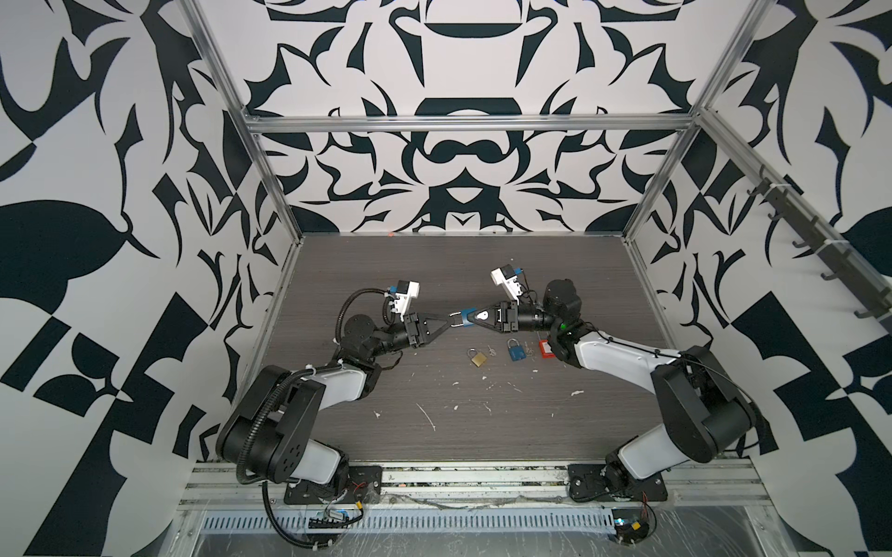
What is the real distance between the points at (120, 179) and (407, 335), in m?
0.57
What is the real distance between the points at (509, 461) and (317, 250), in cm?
90.3
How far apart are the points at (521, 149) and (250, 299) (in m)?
0.90
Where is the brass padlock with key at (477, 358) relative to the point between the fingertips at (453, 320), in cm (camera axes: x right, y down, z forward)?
6.8, 13.0, 19.0
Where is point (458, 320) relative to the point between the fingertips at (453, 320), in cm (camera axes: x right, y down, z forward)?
1.0, 0.2, -0.2
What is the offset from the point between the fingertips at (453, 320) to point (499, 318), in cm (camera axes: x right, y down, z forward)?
9.5, -0.7, -2.0
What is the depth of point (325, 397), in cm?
54.1
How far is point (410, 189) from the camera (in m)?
1.14
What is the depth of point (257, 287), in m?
1.04
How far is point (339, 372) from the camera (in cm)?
60.4
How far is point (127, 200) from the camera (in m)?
0.61
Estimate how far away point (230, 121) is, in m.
0.92
